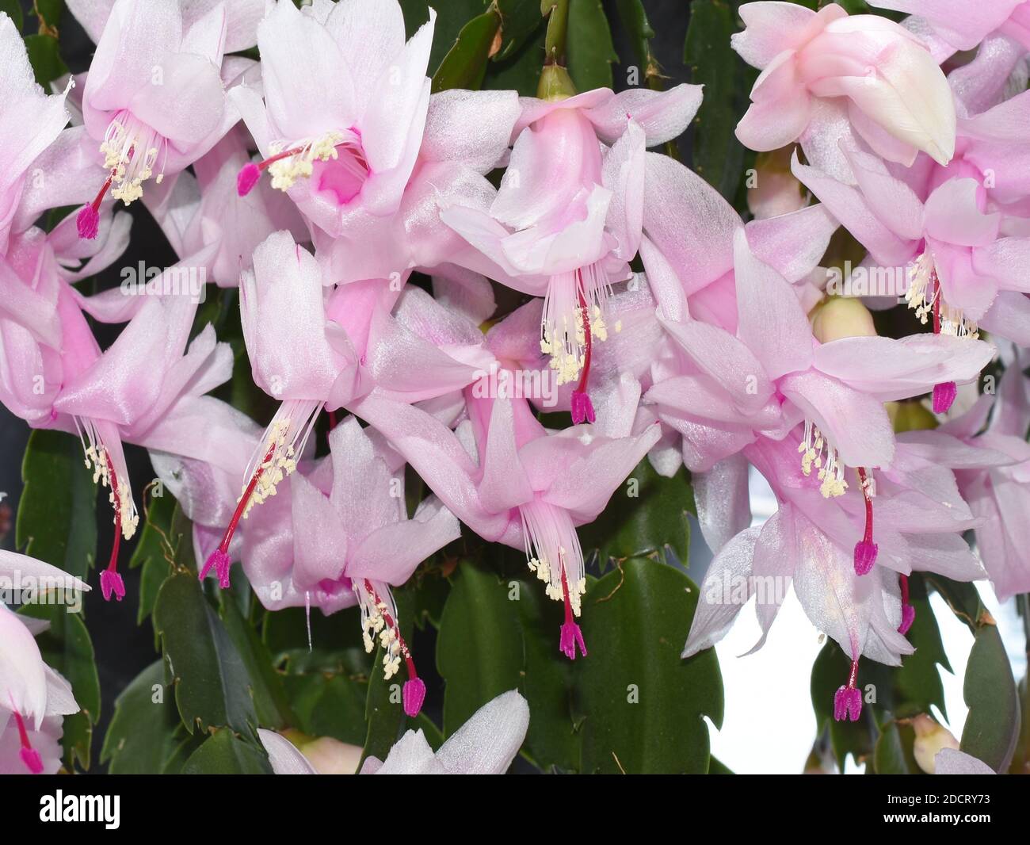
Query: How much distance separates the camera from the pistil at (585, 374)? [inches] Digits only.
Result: 11.8
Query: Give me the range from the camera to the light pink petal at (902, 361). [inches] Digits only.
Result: 11.3
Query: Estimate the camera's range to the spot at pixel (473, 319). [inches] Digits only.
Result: 12.7
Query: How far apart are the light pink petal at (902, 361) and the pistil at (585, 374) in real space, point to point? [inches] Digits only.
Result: 2.2
